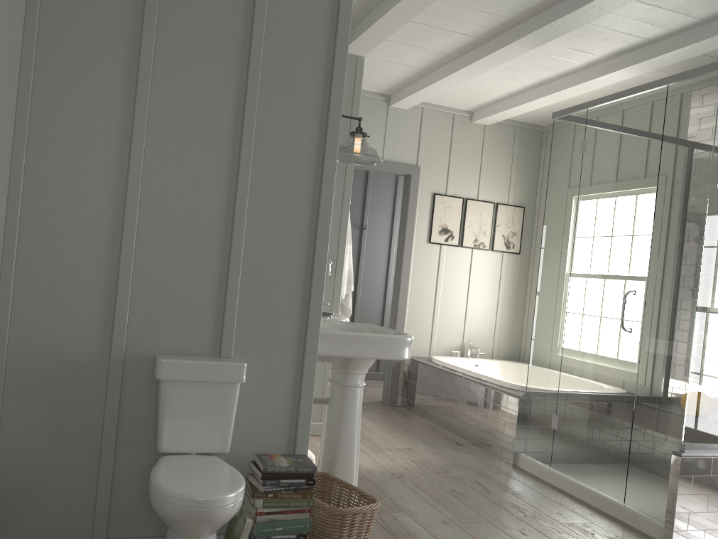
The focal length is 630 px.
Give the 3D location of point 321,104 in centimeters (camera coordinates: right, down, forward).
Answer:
(-15, -66, 250)

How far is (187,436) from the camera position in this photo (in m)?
2.23

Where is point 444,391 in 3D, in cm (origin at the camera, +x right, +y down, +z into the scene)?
(69, 98, 510)

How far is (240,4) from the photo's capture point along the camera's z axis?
7.78 ft

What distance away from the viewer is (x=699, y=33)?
3.79 m

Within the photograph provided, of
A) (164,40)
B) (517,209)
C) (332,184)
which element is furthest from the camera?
(517,209)

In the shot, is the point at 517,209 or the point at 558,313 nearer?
the point at 558,313

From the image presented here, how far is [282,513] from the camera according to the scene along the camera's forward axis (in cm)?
230

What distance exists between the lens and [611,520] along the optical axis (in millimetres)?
3402

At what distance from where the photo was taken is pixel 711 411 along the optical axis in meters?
3.22

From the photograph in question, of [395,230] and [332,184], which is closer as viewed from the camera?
[332,184]

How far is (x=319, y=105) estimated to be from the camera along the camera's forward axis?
2.50m

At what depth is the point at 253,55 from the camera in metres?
2.39

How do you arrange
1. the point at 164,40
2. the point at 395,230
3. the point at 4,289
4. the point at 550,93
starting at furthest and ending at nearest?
the point at 395,230 → the point at 550,93 → the point at 164,40 → the point at 4,289

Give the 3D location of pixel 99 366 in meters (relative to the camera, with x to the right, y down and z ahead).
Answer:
(-0.94, 0.35, 2.21)

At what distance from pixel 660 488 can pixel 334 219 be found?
8.21 feet

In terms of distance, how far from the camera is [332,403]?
2973 mm

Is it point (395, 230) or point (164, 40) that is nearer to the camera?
point (164, 40)

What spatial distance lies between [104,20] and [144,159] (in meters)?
0.50

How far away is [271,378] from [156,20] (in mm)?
1408

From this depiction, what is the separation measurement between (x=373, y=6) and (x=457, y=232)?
2579 mm

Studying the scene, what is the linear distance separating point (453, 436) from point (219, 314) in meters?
3.00

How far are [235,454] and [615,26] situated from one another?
3.30 meters
